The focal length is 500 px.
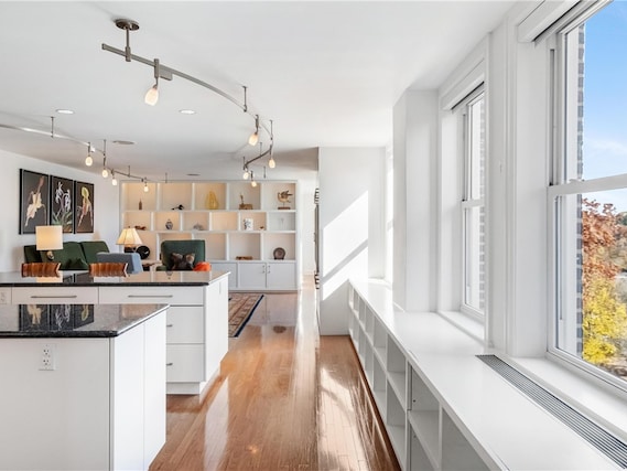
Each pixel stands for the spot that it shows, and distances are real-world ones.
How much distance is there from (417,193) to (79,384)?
2.63 meters

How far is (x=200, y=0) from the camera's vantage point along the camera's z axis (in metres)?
2.37

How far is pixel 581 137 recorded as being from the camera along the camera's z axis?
2073 mm

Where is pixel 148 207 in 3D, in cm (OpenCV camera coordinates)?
(-374, -62, 1141)

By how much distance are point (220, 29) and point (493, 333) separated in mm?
2152

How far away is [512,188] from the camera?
2.35 meters

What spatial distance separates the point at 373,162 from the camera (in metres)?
6.29

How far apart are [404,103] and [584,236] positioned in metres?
2.10

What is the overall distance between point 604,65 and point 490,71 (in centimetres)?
81

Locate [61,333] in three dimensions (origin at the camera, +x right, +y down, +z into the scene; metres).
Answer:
(-1.00, 0.39, 2.01)

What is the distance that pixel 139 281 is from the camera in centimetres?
377

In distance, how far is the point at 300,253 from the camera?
36.4ft

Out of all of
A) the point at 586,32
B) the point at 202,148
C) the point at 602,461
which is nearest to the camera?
the point at 602,461

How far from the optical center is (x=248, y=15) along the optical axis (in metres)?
2.53

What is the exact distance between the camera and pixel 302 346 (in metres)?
5.53

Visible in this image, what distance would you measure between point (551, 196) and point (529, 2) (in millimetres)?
859

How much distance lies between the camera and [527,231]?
2.32m

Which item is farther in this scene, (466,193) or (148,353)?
(466,193)

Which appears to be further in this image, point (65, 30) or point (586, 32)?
point (65, 30)

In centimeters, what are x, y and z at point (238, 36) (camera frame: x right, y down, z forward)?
(-42, -110, 281)

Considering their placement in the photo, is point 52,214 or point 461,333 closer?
point 461,333

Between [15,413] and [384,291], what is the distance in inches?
139

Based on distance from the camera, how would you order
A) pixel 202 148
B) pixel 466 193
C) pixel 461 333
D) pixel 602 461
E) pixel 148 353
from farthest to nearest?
1. pixel 202 148
2. pixel 466 193
3. pixel 461 333
4. pixel 148 353
5. pixel 602 461
